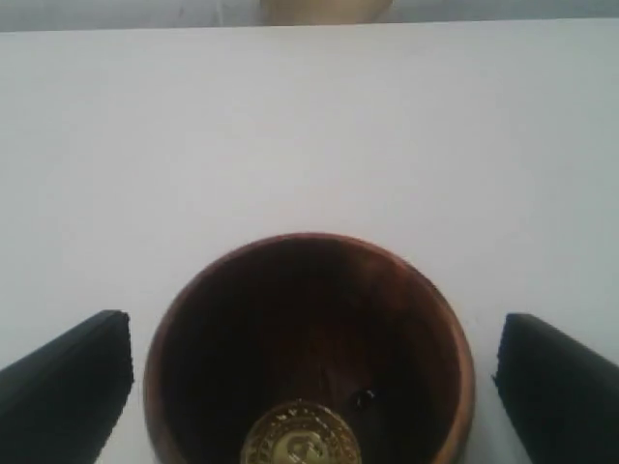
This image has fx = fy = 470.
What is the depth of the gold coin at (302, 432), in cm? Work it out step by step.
Real size ≈ 3.1 cm
Edges: (250, 432), (351, 432)
Size in pixels = 351 − 250 = 101 px
Depth = focal length × real size ÷ size in pixels = 470 × 3.1 ÷ 101 = 14.4 cm
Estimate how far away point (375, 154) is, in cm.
27.3
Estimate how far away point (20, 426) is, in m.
0.072
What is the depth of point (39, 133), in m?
0.283
